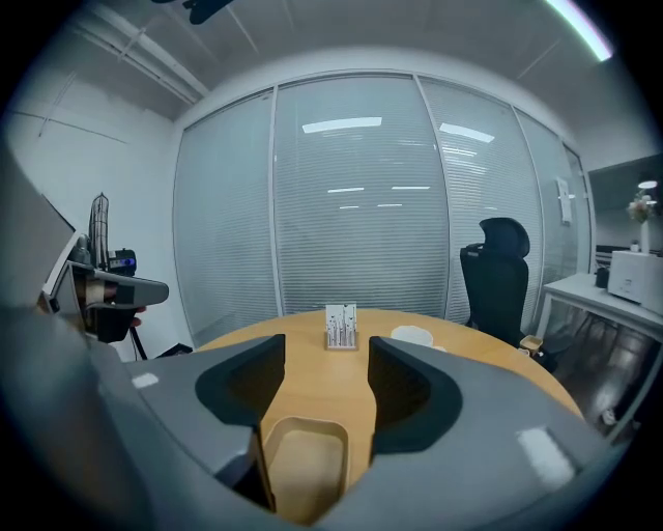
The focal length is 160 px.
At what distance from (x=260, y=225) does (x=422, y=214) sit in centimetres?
95.5

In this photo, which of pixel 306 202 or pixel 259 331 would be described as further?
pixel 306 202

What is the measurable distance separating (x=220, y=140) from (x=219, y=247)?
85.6 centimetres

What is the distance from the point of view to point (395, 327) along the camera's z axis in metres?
0.51

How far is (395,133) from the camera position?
737mm

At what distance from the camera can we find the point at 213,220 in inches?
37.78

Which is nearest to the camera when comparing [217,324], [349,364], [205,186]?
[349,364]

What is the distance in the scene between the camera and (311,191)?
2.779 feet

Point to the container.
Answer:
(301, 468)

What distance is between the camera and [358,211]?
2.715 ft

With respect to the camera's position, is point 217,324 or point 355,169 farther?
point 217,324

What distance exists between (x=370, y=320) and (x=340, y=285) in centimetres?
34.2

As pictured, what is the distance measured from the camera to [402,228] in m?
0.81

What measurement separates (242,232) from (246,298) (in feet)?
1.45

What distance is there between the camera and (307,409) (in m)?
0.22

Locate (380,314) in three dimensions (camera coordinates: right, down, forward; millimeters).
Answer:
(210, 212, 621)

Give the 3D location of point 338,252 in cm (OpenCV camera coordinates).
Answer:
(4.3, -6.4, 87.0)

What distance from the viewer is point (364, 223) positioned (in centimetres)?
83.3
